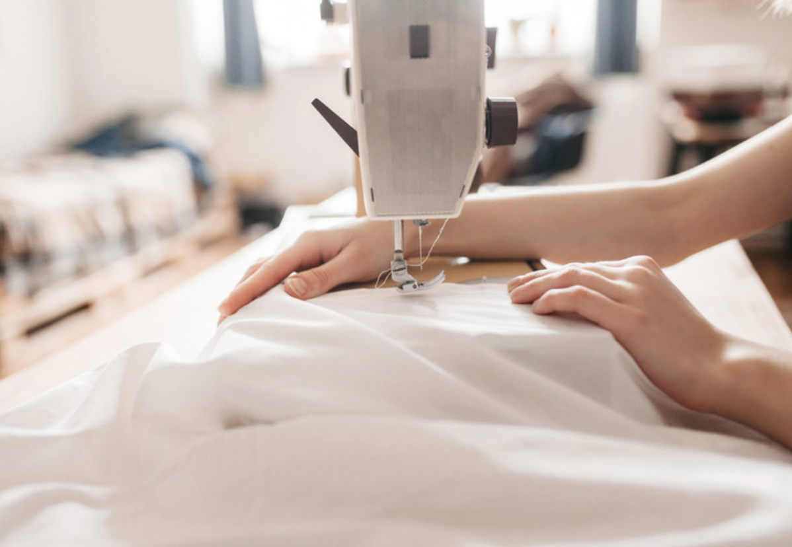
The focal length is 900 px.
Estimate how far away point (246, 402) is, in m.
0.50
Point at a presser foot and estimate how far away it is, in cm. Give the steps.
Position in the image: (408, 279)
Opposite edges: (391, 267), (436, 286)
Size in the image = sqrt((436 - 391)^2 + (286 - 267)^2) = 49 px
True size: about 3.5 cm
Depth = focal length * true size / size in the image = 900 * 3.5 / 49 = 64.3 cm
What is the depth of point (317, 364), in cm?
51.3
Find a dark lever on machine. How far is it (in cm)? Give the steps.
Position in the image: (338, 125)
Opposite edges: (315, 99), (359, 154)
Size in the image = sqrt((359 - 315)^2 + (154 - 99)^2) = 70 px
True size: about 5.1 cm
Depth = focal length * true size / size in the image = 900 * 5.1 / 70 = 65.6 cm
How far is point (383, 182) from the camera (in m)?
0.61
